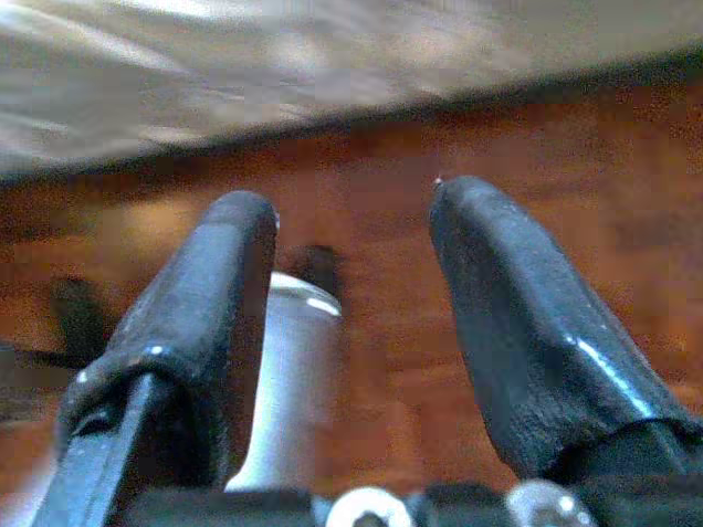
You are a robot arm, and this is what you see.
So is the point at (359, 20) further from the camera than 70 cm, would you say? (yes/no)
No.
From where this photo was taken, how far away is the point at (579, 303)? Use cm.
It's roughly 5.9 cm from the lens.
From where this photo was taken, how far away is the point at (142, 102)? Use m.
Looks like 0.338 m.
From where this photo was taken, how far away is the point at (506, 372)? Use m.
Estimated at 0.066 m.
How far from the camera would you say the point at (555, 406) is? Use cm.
Looks like 5.8 cm.
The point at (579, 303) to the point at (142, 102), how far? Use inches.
approx 14.2 in
